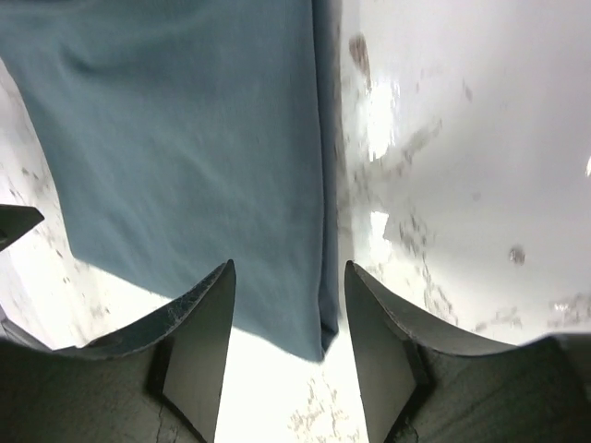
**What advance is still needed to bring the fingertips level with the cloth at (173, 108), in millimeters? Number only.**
85

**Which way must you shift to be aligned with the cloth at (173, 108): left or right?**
left

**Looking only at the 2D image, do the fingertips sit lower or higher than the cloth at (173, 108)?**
lower

